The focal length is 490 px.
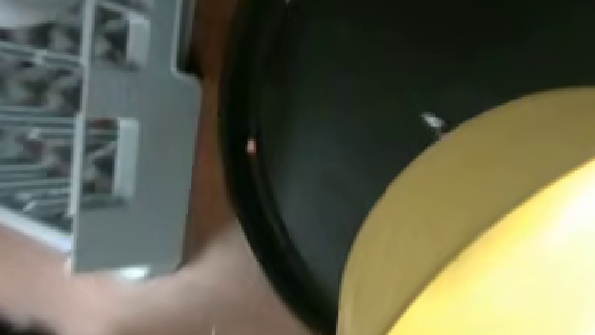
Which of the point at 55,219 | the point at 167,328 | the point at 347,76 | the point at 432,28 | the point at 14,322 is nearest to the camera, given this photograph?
the point at 432,28

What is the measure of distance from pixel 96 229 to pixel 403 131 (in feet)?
0.74

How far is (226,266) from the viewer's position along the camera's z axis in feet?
1.34

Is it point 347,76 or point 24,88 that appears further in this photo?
point 24,88

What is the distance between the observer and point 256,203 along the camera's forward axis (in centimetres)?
38.4

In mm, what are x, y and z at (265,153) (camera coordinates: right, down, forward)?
(-24, -10, 383)

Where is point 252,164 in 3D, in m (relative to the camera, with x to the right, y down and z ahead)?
(-0.034, -0.002, 0.387)

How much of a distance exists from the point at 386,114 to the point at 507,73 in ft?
0.26

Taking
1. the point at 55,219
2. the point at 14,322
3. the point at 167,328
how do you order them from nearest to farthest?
the point at 167,328 → the point at 55,219 → the point at 14,322

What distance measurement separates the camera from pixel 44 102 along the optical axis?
1.634 feet

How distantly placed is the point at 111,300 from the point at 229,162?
0.680ft

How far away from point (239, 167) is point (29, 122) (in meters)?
0.26

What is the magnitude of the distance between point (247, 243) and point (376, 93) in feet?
0.49

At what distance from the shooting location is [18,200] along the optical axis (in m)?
0.51

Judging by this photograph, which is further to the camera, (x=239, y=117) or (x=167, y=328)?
(x=167, y=328)

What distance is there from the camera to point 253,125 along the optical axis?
0.39m

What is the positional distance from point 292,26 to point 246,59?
1.74 inches

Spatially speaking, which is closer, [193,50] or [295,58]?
[295,58]

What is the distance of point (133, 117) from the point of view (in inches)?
14.34

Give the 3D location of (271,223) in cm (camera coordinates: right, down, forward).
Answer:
(-1.9, 4.3, 38.1)

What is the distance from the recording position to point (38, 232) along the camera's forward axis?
489 mm

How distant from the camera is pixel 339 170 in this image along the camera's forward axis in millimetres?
351

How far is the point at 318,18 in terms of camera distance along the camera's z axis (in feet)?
1.17
